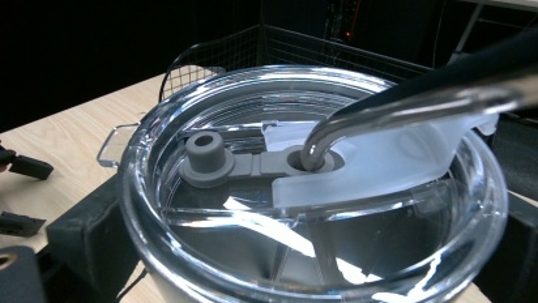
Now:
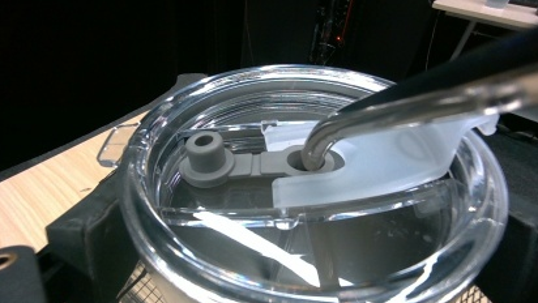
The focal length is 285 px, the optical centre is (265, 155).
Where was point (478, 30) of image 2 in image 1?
[483, 17]
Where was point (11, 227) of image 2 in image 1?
[88, 133]
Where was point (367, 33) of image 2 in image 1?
[376, 25]
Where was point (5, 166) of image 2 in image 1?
hidden
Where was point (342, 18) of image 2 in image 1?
[352, 14]
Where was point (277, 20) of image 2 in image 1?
[290, 14]
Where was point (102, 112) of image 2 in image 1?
hidden
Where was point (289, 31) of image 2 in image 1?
[301, 26]
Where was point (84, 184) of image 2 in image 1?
[141, 109]
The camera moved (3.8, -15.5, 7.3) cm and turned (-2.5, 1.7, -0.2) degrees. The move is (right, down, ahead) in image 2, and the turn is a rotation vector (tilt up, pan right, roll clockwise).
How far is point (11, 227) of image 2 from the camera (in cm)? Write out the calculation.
Match in image 1: (88, 133)
Lens distortion: small
Without the rotation = (88, 133) rotated by (2.5, -1.7, 0.2) degrees = (75, 119)
Parallax in y = 119 − 227 = -108 px
Pixels from centre = 119 − 155 = -36 px
Depth = (focal length × move down − pixels from centre × move ahead) ÷ parallax = (285 × (-15.5) − (-36) × 7.3) ÷ (-108) = (-4417.5 − (-262.8)) ÷ (-108) = -4154.7 ÷ (-108) = 38.5 cm
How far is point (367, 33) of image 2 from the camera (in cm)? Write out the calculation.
Match in image 1: (376, 25)
Lens distortion: small
Without the rotation = (376, 25) rotated by (2.5, -1.7, 0.2) degrees = (369, 12)
Parallax in y = 12 − 33 = -21 px
Pixels from centre = 12 − 155 = -143 px
Depth = (focal length × move down − pixels from centre × move ahead) ÷ parallax = (285 × (-15.5) − (-143) × 7.3) ÷ (-21) = (-4417.5 − (-1043.9)) ÷ (-21) = -3373.6 ÷ (-21) = 160.6 cm
